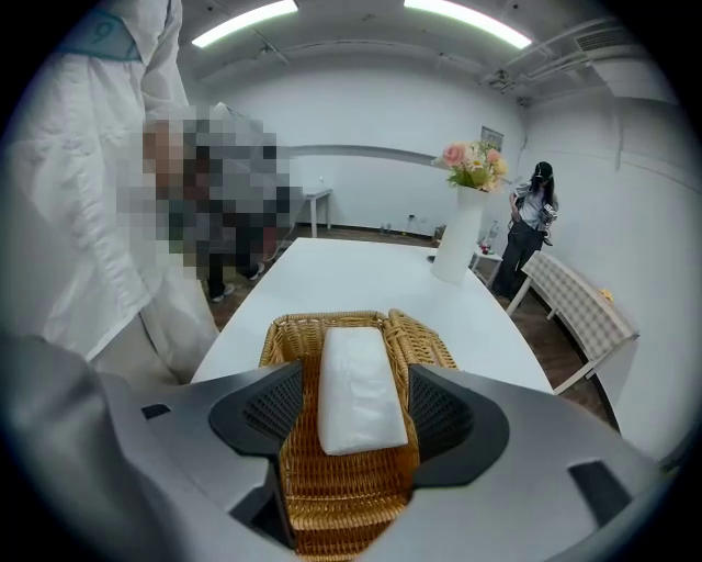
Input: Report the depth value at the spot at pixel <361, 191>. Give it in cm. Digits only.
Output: 236.6
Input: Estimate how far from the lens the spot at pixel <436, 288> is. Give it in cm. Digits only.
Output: 38.1
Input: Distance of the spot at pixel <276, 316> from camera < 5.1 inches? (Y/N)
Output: N
